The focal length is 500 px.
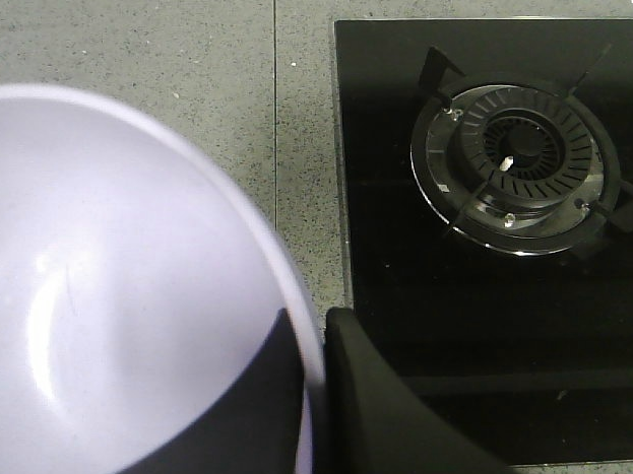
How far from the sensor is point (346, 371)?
88mm

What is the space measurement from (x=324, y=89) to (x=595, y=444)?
35.0 cm

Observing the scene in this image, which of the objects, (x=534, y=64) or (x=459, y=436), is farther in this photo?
(x=534, y=64)

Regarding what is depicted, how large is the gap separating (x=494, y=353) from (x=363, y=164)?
181 mm

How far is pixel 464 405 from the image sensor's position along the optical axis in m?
0.358

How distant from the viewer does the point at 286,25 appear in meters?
0.490

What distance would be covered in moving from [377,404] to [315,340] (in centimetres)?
2.4

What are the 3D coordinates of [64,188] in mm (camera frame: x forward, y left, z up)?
(146, 72, 14)

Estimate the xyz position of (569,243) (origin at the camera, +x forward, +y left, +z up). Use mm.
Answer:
(406, -203, -5)

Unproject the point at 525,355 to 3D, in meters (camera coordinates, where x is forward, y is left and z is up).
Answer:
(0.373, -0.153, -0.087)

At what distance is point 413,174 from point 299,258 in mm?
124

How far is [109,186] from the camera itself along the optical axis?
0.143 metres

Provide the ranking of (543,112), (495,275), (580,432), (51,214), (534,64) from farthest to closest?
(534,64), (543,112), (495,275), (580,432), (51,214)

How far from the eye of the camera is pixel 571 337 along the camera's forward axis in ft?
1.245

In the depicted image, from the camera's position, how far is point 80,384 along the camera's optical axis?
0.510 feet

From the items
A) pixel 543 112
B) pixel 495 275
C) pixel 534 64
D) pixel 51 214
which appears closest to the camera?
pixel 51 214

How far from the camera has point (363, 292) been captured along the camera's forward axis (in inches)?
15.13

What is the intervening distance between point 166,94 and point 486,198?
0.295 m

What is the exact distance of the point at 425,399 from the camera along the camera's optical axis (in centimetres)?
35.8

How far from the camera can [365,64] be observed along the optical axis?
47.1cm

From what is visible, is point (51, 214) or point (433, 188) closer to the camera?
point (51, 214)

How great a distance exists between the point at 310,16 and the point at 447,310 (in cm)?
31.5

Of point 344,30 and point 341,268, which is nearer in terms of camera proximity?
point 341,268
